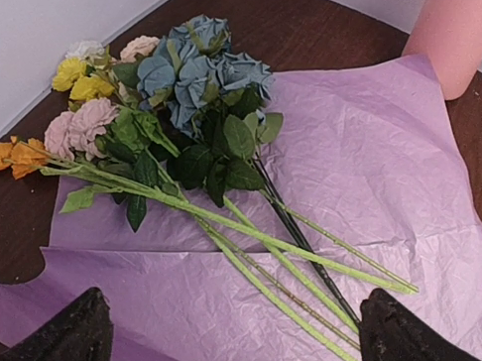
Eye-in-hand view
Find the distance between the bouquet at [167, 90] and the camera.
About 356 millimeters
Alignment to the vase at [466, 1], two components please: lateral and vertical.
Right 285 millimeters / up 108 millimeters
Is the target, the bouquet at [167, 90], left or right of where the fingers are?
Left
